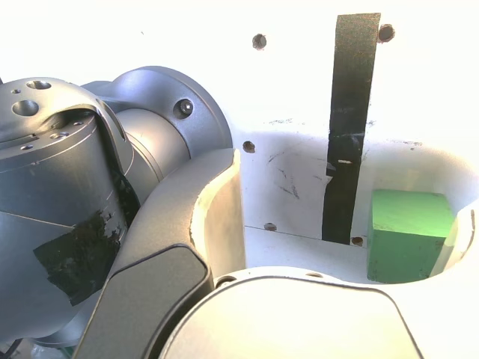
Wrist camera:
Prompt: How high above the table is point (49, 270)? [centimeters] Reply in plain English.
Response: It's 13 centimetres up.

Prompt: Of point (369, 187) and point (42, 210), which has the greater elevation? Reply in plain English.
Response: Point (42, 210) is higher.

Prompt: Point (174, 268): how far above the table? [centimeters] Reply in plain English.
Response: Its height is 14 centimetres.

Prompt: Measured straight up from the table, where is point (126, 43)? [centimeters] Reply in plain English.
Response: Its height is 0 centimetres.

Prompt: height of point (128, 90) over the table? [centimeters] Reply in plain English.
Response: It's 2 centimetres up.

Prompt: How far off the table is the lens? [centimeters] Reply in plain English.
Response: The camera is at 17 centimetres.

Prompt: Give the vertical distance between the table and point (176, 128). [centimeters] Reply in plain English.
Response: Its height is 2 centimetres.

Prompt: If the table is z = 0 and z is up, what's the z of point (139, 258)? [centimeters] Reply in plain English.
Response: It's 14 centimetres up.

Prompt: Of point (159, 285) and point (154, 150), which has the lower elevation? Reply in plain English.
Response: It's point (154, 150).

